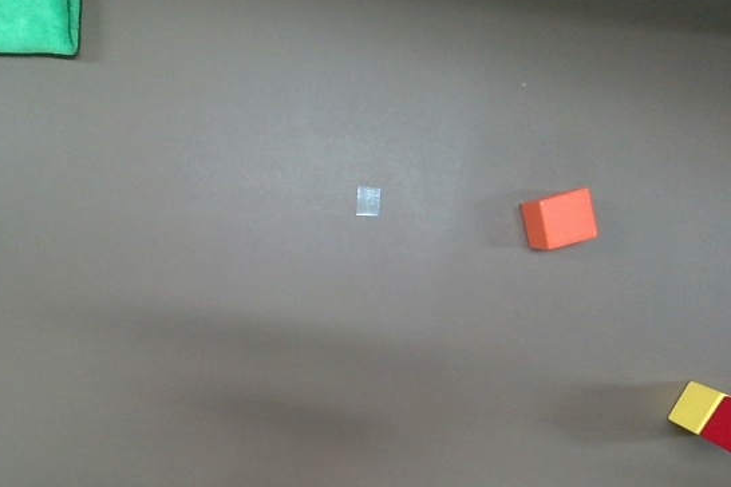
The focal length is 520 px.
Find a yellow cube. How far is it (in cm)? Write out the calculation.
Location: (699, 400)
Opposite edges: (684, 427), (708, 387)
Size in pixels = sqrt((708 - 684)^2 + (427 - 387)^2) = 47 px
True size: about 4.9 cm
Depth = focal length * true size / size in pixels = 520 * 4.9 / 47 = 54.2 cm
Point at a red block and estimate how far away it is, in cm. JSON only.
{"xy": [711, 434], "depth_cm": 52.1}
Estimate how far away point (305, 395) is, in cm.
58.3
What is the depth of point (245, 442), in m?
0.595
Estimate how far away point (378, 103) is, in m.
0.524
